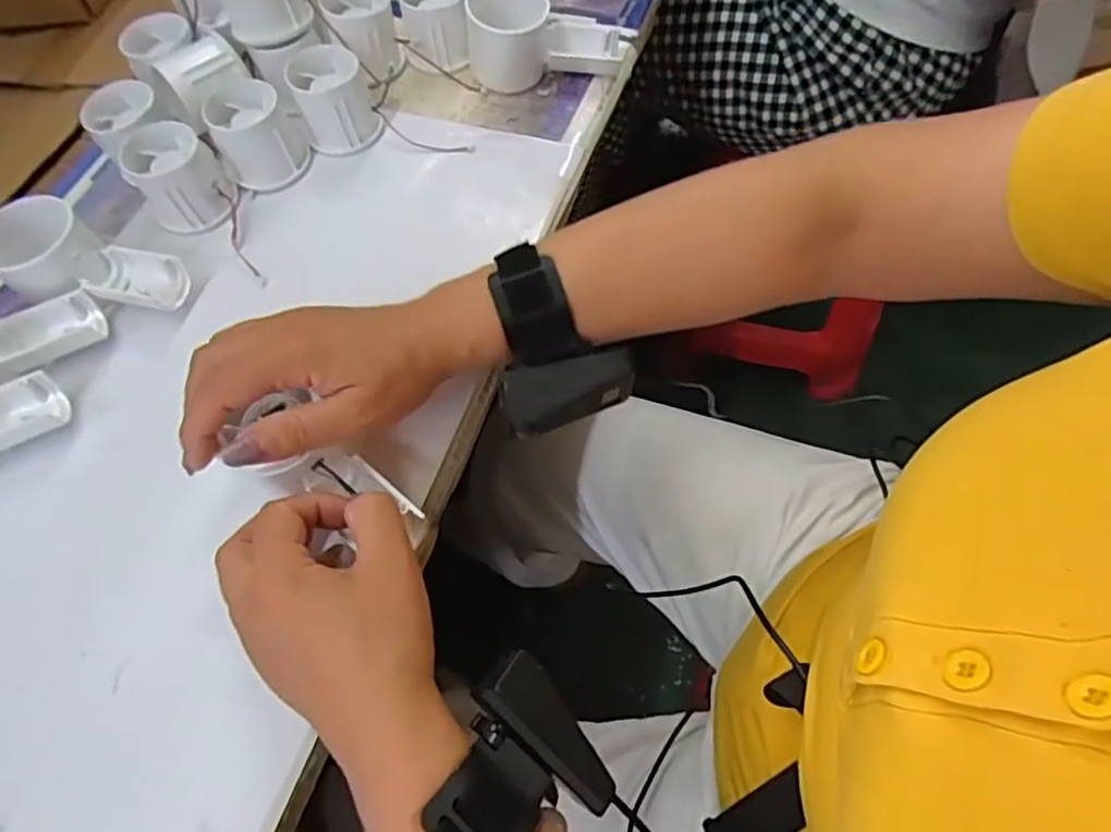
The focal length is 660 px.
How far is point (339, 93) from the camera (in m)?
0.455
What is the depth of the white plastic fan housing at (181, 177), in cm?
45.3
